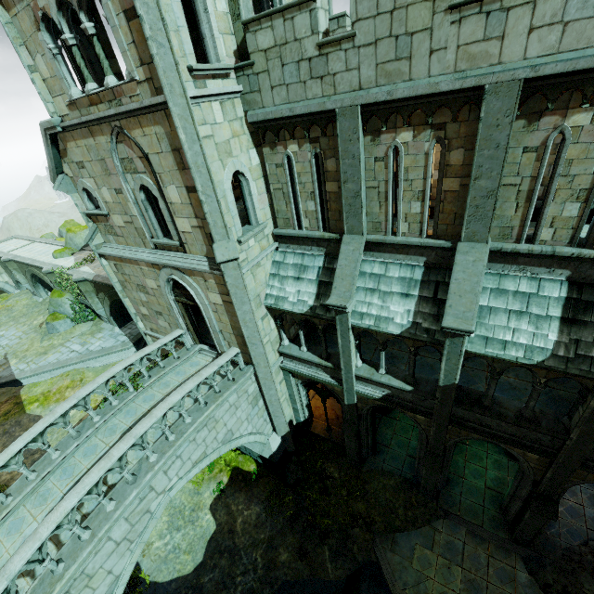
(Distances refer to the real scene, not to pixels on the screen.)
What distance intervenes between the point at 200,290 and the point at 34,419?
60.4ft

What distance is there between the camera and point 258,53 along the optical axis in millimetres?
7637

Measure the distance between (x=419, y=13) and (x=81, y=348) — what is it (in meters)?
27.6

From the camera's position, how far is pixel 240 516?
43.1 ft

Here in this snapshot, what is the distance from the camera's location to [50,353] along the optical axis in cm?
2330

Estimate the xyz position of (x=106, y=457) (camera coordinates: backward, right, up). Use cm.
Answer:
(-746, -479, -402)

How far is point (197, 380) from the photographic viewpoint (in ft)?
30.8

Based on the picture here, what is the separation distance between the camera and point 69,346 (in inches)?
931

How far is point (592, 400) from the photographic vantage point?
6.89 meters

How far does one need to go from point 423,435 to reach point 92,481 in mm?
10529

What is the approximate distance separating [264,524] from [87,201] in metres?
15.1

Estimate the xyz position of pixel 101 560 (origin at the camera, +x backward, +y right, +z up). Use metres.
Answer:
(-7.45, -4.90, -6.60)

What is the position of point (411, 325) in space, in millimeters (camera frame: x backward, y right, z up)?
(-8594, 3317, -819)

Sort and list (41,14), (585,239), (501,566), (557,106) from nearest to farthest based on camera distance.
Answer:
(557,106) → (585,239) → (41,14) → (501,566)

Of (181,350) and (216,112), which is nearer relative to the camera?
(216,112)

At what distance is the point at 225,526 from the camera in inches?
509

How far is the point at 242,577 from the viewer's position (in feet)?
37.9

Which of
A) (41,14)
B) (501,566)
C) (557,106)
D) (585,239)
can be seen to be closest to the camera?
(557,106)

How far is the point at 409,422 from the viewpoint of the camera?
15.3 m

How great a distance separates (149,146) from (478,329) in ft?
33.3

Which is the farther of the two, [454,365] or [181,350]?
[181,350]

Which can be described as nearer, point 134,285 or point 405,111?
point 405,111

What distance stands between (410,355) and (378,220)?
4297mm
